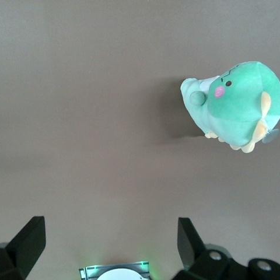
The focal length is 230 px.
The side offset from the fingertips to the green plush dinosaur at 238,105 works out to 16 centimeters to the right.
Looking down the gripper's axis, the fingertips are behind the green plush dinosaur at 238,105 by 16 centimeters.
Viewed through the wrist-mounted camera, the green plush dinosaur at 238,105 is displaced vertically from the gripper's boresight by 9 centimeters up.
